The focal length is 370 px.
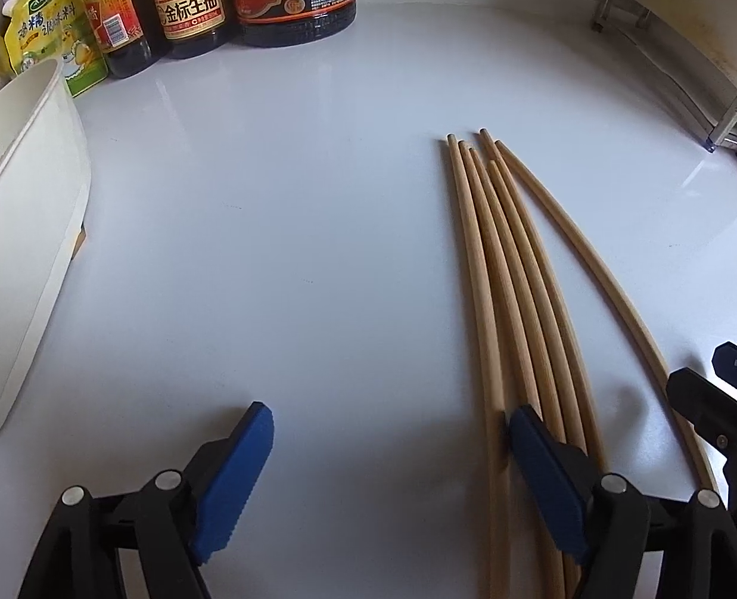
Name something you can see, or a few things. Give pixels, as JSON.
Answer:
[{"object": "white tray", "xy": [5, 269]}]

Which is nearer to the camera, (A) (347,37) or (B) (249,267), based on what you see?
(B) (249,267)

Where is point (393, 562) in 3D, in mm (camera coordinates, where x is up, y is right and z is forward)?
(-87, 7, 98)

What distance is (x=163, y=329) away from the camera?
135 millimetres

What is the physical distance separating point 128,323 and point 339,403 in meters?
0.101

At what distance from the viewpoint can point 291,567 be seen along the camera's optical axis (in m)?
0.098

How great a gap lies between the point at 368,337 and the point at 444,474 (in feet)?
0.183

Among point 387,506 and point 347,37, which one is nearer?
point 387,506

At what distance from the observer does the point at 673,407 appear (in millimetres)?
102

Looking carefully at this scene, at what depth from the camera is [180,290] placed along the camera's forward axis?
0.468 ft

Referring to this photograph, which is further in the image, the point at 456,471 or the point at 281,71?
the point at 281,71

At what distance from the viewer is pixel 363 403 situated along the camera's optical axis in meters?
0.122

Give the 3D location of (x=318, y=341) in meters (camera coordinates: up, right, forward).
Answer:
(-0.015, -0.018, 0.132)

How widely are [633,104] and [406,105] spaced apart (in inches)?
7.83

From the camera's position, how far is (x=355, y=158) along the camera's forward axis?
0.171 meters

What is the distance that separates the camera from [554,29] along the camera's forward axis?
0.857 feet

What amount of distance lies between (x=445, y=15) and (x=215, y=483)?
37.3 cm

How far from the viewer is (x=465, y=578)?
94 mm
